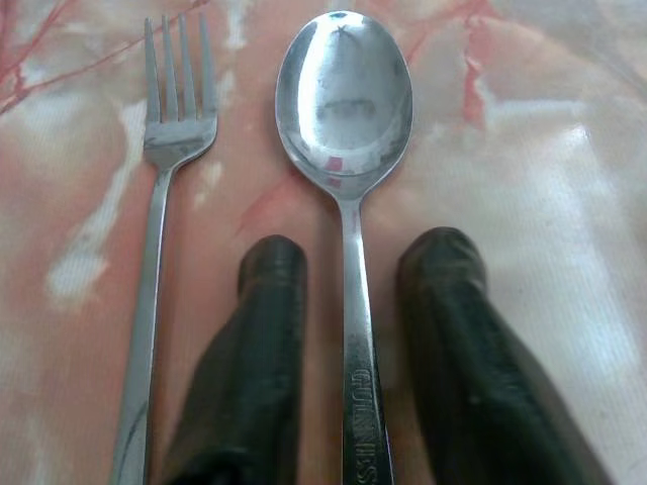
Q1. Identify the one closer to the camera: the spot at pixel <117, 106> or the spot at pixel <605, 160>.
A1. the spot at pixel <605, 160>

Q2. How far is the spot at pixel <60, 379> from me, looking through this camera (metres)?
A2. 0.098 m

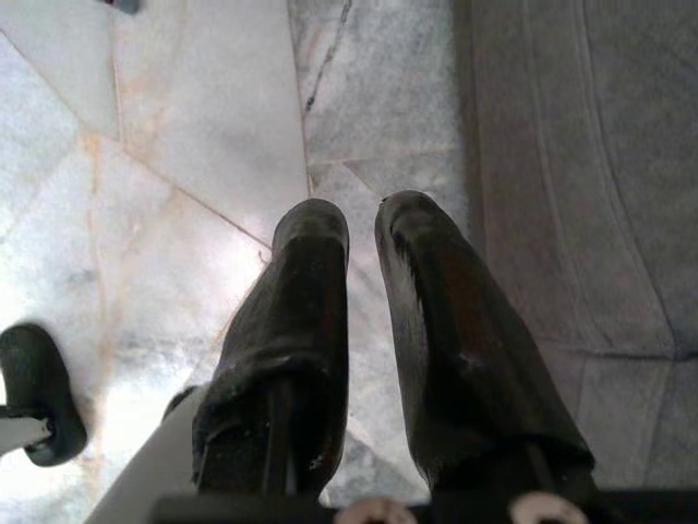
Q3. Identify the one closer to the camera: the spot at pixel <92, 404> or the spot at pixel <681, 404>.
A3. the spot at pixel <681, 404>

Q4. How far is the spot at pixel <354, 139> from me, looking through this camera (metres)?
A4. 0.665 m

